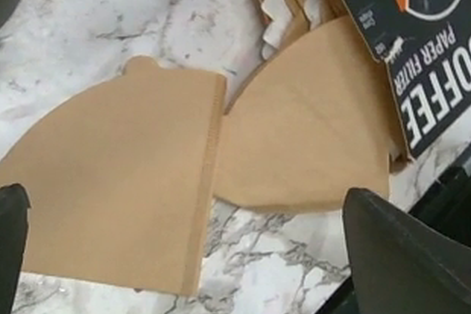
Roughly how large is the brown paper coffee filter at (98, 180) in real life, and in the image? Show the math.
Actual size: about 9.7 cm
Edge pixels: (83, 280), (114, 79)
Size in the image = sqrt((114 - 83)^2 + (280 - 79)^2) = 203 px
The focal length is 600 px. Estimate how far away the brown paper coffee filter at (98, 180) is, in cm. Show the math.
Distance from the camera = focal length * actual size / size in the image = 600 * 9.7 / 203 = 28.7 cm
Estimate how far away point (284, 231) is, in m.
0.343
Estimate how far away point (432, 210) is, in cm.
42.3
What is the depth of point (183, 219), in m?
0.305
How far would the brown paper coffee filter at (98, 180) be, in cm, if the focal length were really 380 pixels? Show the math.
Distance from the camera = focal length * actual size / size in the image = 380 * 9.7 / 203 = 18.2 cm
